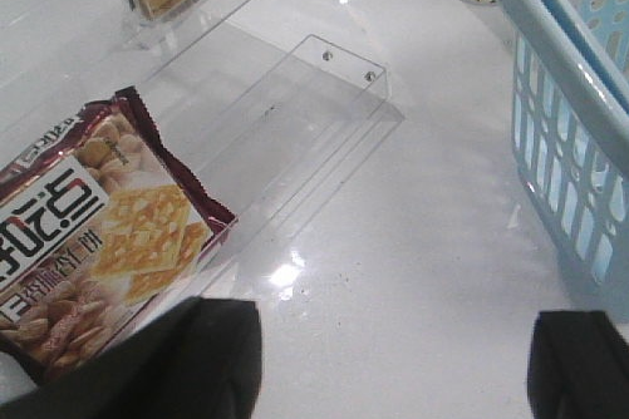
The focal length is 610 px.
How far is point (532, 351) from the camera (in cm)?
10.7
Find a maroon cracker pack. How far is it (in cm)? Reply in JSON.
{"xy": [107, 218], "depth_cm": 34.6}
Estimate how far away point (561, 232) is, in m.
0.41
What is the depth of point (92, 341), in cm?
36.0
